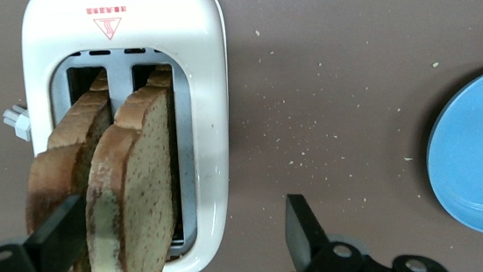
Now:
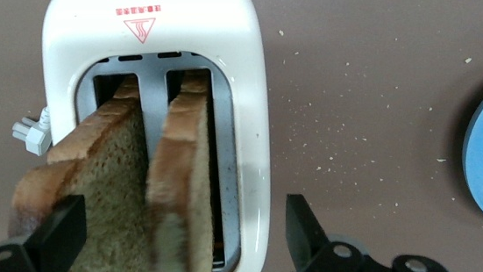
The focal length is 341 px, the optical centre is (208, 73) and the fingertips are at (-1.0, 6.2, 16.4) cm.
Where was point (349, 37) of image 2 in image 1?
[322, 39]
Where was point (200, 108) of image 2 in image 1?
[153, 100]
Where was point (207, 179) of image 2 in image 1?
[161, 165]
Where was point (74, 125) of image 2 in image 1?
[50, 113]
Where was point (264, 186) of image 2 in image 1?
[220, 172]
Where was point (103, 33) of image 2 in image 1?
[75, 30]
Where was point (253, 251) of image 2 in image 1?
[209, 233]
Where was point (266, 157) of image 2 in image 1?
[222, 146]
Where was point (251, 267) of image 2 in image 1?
[206, 247]
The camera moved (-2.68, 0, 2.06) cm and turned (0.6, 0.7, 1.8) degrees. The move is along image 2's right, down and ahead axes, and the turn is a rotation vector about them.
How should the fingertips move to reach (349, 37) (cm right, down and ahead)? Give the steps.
Same point in image 1: (322, 39)
Lens distortion: small
With the camera's turn undone = (322, 39) rotated by (-0.6, -0.7, -1.8) degrees = (316, 39)
Disparity in x = 316 - 349 = -33 px
Pixels from centre = 316 - 208 = 108 px
Depth = (focal length × move right - pixels from centre × move ahead) / disparity = (341 × (-2.68) - 108 × 2.06) / (-33) = (-913.88 - 222.48) / (-33) = -1136.36 / (-33) = 34.4 cm
Right of the camera = (x - centre x) × depth / focal length = (349 - 208) × 34.4 / 341 = 14.2 cm
Down from the camera = (y - centre y) × depth / focal length = (37 - 73) × 34.4 / 341 = -3.6 cm
From the fingertips = (right, down, depth) - fingertips = (14.2, -3.6, 34.4) - (-1.0, 6.2, 16.4) = (15.2, -9.8, 18.0) cm
If I closed now, would that point be between the fingertips? no
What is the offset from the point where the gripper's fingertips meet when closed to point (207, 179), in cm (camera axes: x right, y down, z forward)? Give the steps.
Same point in image 1: (161, 165)
Lens distortion: small
With the camera's turn undone = (161, 165) rotated by (-0.6, -0.7, -1.8) degrees = (160, 171)
Disparity in x = 160 - 207 = -47 px
Pixels from centre = 160 - 208 = -48 px
Depth = (focal length × move right - pixels from centre × move ahead) / disparity = (341 × (-2.68) - (-48) × 2.06) / (-47) = (-913.88 - (-98.88)) / (-47) = -815 / (-47) = 17.3 cm
Right of the camera = (x - centre x) × depth / focal length = (207 - 208) × 17.3 / 341 = -0.1 cm
Down from the camera = (y - centre y) × depth / focal length = (179 - 73) × 17.3 / 341 = 5.4 cm
From the fingertips = (right, down, depth) - fingertips = (-0.1, 5.4, 17.3) - (-1.0, 6.2, 16.4) = (0.9, -0.8, 0.9) cm
If I closed now, would that point be between the fingertips? maybe
